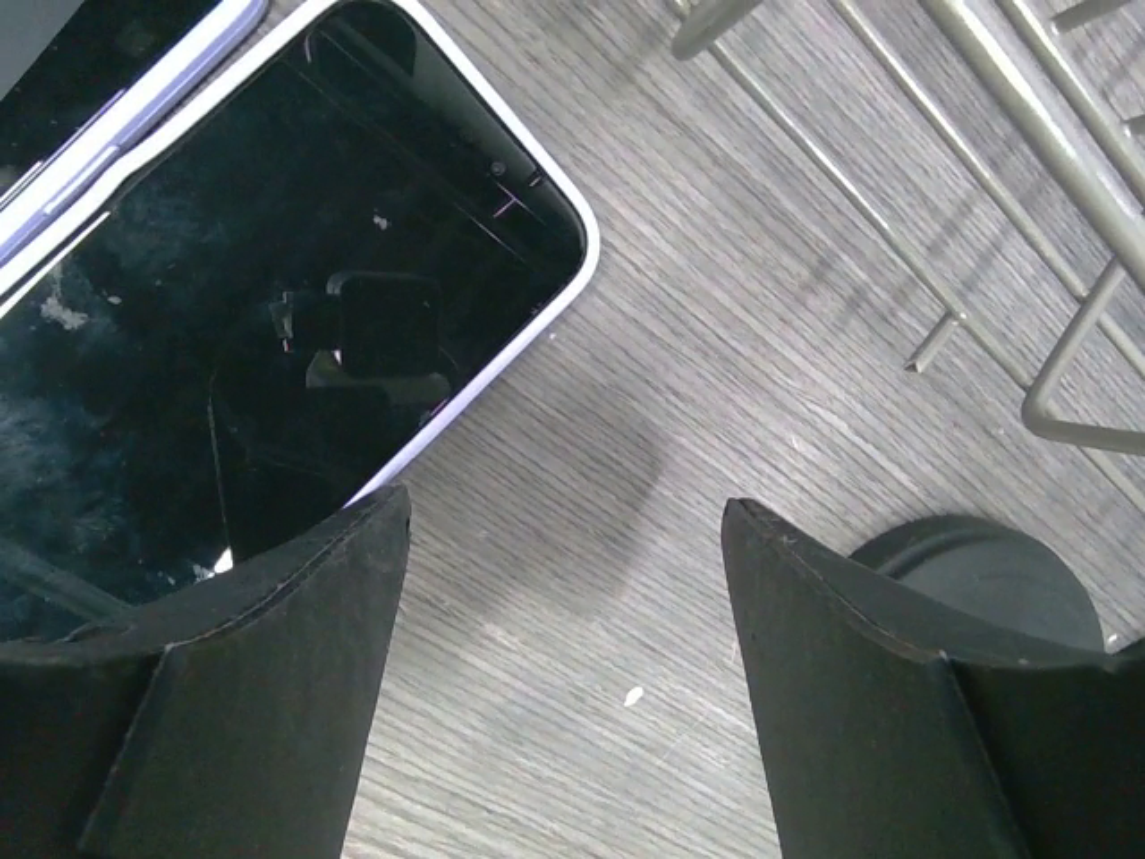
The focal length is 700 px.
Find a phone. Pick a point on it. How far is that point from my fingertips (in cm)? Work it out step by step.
Where the fingertips would meet: at (562, 513), depth ≈ 14.9 cm
Phone: at (288, 287), depth ≈ 13.6 cm
Ahead = object depth - fingertip depth = 13.6 - 14.9 = -1.3 cm
Right of the fingertips ≈ -5.3 cm
Down from the fingertips ≈ -4.6 cm
Total distance = √(ahead² + right² + down²) = √((-1.3)² + (-5.3)² + (-4.6)²) = 7.1 cm
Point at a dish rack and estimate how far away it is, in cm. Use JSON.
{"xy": [1079, 161], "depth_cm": 8.0}
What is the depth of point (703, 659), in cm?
18.7
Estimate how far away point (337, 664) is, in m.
0.106
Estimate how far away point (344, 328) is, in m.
0.141
